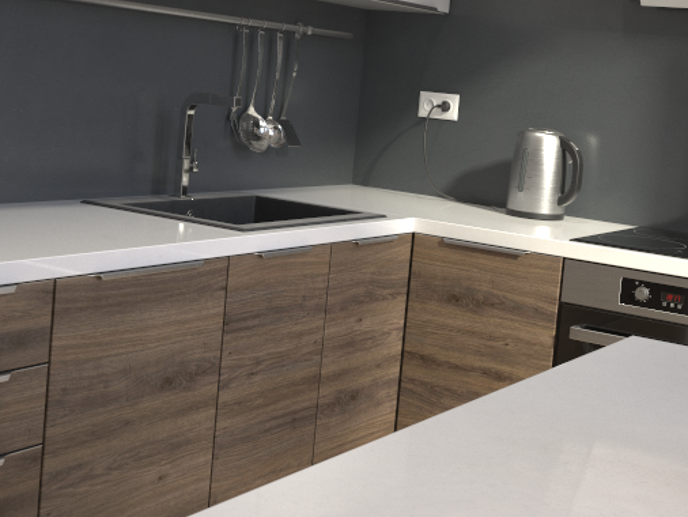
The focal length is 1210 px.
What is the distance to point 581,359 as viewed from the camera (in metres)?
1.75

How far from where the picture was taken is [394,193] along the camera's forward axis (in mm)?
3948

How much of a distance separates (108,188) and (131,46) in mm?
373

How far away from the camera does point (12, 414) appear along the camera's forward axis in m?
2.22

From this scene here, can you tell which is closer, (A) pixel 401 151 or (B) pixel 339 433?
(B) pixel 339 433

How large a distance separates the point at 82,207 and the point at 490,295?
108 centimetres

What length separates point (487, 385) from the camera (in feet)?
10.7

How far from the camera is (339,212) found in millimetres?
3320

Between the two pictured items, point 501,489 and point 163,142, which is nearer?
point 501,489

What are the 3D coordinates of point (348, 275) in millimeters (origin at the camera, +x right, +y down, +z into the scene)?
(13, 42, 3090)

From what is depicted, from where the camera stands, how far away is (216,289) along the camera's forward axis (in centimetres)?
265

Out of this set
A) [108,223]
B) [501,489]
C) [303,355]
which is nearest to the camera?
[501,489]

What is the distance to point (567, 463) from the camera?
4.14 ft

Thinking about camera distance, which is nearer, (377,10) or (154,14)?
(154,14)

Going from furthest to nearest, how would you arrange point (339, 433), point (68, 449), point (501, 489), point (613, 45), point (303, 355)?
point (613, 45) → point (339, 433) → point (303, 355) → point (68, 449) → point (501, 489)

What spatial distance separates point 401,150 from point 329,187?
274 millimetres

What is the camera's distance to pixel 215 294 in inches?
104

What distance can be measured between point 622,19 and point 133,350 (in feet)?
6.23

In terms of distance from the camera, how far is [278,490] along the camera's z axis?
1.12 meters

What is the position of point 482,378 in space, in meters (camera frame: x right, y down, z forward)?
(0.37, 0.32, 3.25)

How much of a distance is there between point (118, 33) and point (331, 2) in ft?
3.03

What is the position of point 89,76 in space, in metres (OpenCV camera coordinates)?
(-0.64, -0.46, 3.05)

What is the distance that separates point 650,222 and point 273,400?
1347mm
